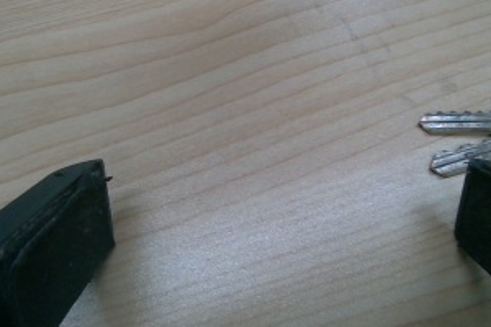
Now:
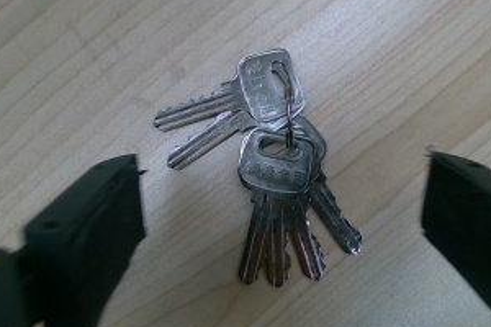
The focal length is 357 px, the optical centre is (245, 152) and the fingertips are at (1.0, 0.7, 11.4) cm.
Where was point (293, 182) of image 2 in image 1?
out of view
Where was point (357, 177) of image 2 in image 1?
out of view
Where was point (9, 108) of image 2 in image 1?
[263, 67]
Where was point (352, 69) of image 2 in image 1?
out of view
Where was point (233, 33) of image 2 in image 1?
out of view
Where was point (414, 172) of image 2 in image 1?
out of view
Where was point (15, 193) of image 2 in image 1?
[242, 146]
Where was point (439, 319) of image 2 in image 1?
out of view
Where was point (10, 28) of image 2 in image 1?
[286, 9]
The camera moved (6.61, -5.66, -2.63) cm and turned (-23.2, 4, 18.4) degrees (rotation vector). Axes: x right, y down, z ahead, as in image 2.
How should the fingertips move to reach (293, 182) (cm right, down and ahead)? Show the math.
Same point in image 1: out of view, so can't triangulate
Estimated depth: about 12.2 cm
Right of the camera = (x - centre x) * depth / focal length = (293 - 245) * 12.2 / 357 = 1.6 cm
Down from the camera = (y - centre y) * depth / focal length = (182 - 152) * 12.2 / 357 = 1.0 cm
From the fingertips = (right, down, depth) - fingertips = (1.6, 1.0, 12.2) - (1.0, 0.7, 11.4) = (0.6, 0.3, 0.8) cm
Between the fingers? maybe
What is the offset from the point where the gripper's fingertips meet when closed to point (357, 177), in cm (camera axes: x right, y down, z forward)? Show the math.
Same point in image 1: out of view, so can't triangulate
Estimated depth: about 12.2 cm
Right of the camera = (x - centre x) * depth / focal length = (357 - 245) * 12.2 / 357 = 3.8 cm
Down from the camera = (y - centre y) * depth / focal length = (177 - 152) * 12.2 / 357 = 0.9 cm
From the fingertips = (right, down, depth) - fingertips = (3.8, 0.9, 12.2) - (1.0, 0.7, 11.4) = (2.8, 0.2, 0.8) cm
Between the fingers? maybe
